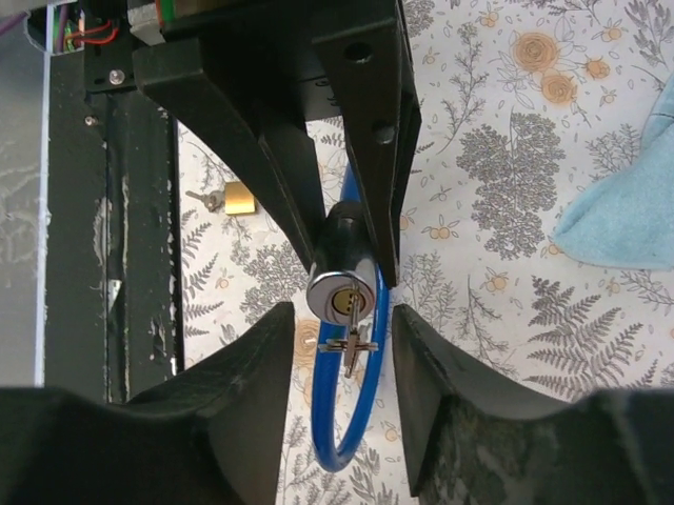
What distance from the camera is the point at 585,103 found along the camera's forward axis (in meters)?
0.391

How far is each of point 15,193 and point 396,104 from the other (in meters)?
0.442

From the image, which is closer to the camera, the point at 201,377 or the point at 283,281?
the point at 201,377

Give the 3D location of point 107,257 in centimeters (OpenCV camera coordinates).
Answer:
(-20.7, 0.4, 41.4)

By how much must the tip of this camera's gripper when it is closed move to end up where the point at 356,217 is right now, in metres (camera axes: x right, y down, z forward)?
(0.006, -0.034, 0.039)

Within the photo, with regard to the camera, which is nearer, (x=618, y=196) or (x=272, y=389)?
(x=272, y=389)

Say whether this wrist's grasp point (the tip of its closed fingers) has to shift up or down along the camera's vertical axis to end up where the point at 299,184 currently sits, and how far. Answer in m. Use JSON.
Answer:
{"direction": "up", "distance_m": 0.046}

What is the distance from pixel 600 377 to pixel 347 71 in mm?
337

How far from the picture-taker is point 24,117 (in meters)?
0.452

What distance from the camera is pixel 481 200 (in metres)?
0.385

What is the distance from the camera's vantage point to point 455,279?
0.375 metres

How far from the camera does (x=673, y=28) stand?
394 mm

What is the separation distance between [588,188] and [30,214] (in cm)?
50.0

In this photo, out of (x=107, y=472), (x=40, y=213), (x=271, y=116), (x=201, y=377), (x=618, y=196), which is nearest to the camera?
(x=107, y=472)

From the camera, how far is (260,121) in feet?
0.488

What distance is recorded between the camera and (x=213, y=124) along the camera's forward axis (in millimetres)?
139

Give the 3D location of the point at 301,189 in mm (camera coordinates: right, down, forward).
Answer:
(-14, -25, 181)

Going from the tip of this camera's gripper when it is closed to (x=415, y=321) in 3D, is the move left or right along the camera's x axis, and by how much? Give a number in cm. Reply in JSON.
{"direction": "right", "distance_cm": 1.9}

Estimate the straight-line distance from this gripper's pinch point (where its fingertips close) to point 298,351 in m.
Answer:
0.240

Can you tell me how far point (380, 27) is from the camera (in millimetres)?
108

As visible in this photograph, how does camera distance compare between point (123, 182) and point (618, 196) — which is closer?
point (618, 196)

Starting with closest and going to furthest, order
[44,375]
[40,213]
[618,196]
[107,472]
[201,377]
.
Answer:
[107,472] → [201,377] → [618,196] → [44,375] → [40,213]

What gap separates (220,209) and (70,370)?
0.190 meters

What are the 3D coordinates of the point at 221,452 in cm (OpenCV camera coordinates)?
(-1.6, 2.8, 6.3)

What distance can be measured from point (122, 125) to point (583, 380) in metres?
0.464

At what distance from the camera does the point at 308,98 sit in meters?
0.179

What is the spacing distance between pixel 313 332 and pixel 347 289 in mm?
230
